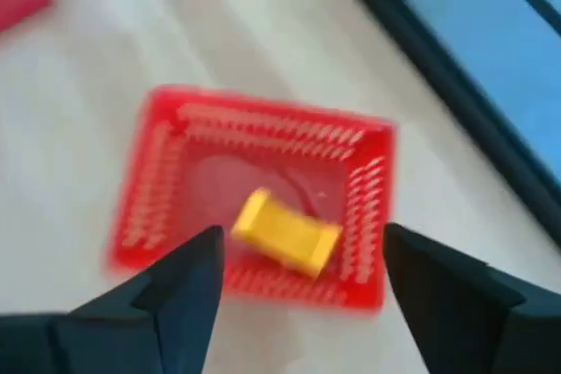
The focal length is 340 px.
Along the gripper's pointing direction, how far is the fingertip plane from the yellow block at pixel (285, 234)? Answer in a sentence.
Along the gripper's pointing direction, the yellow block at pixel (285, 234) lies ahead of the fingertips by 0.093 m.

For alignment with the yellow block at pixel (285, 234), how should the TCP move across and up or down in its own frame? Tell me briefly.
You'd move 0.001 m to the left and 0.048 m down.

